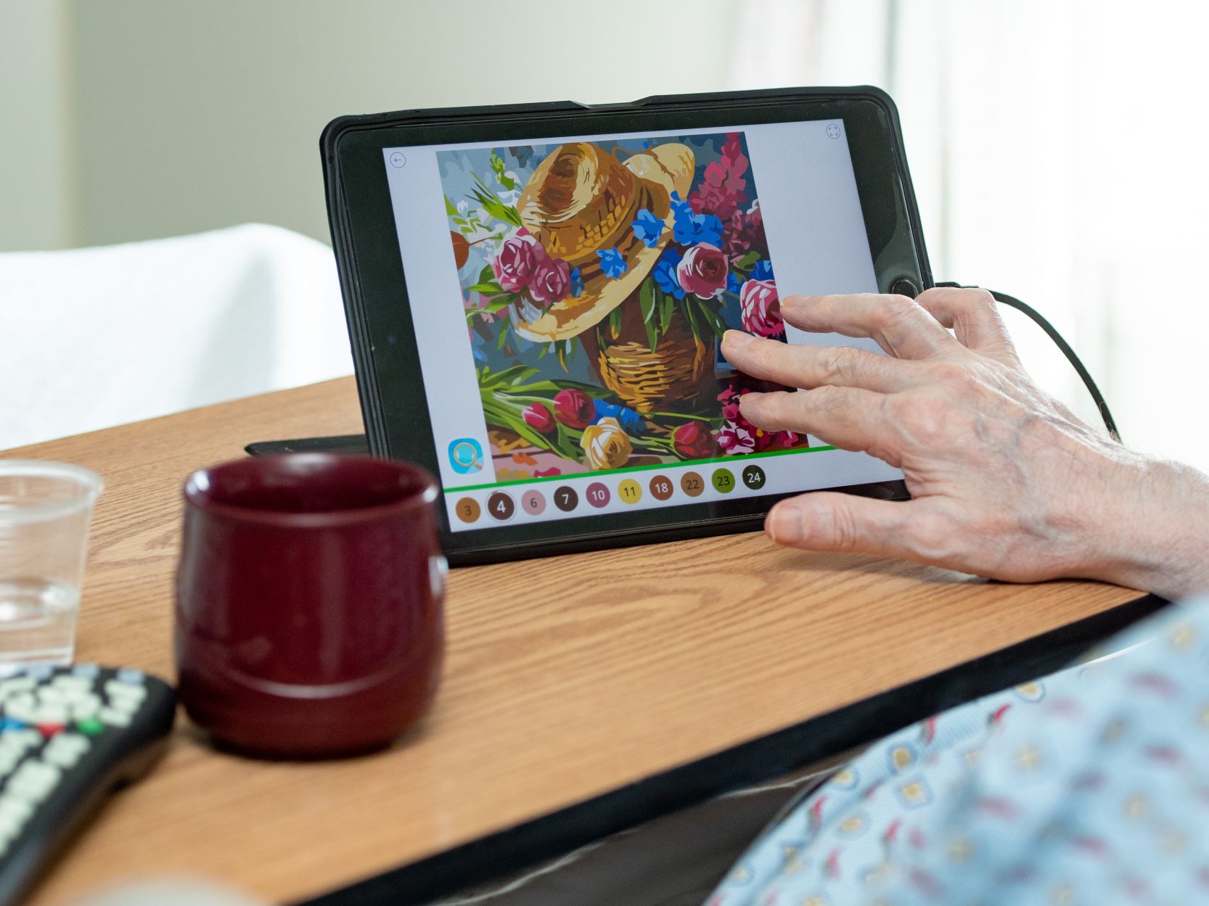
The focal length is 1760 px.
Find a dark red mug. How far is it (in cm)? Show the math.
Pixel: (308, 603)
Edges: (294, 757), (323, 453)
Span in pixels = √((323 - 294)² + (757 - 453)²) = 305 px
Actual span ≈ 8.9 cm
Distance from the camera = focal length × actual span / span in pixels = 1760 × 8.9 / 305 = 51.4 cm
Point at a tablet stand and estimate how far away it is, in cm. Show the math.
Pixel: (312, 445)
Edges: (244, 448), (368, 442)
Span in pixels = √((368 - 244)² + (448 - 442)²) = 124 px
Actual span ≈ 5.6 cm
Distance from the camera = focal length × actual span / span in pixels = 1760 × 5.6 / 124 = 79.5 cm
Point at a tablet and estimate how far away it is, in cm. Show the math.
Pixel: (607, 301)
Edges: (355, 364), (916, 223)
Span in pixels = √((916 - 355)² + (364 - 223)²) = 578 px
Actual span ≈ 23.0 cm
Distance from the camera = focal length × actual span / span in pixels = 1760 × 23.0 / 578 = 70.0 cm
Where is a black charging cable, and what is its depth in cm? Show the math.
Pixel: (1062, 346)
Edges: (958, 283), (1120, 440)
Span in pixels = √((1120 - 958)² + (440 - 283)²) = 226 px
Actual span ≈ 10.3 cm
Distance from the camera = focal length × actual span / span in pixels = 1760 × 10.3 / 226 = 80.2 cm
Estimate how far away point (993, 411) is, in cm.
67.0
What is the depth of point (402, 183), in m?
0.68
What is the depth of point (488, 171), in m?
0.69
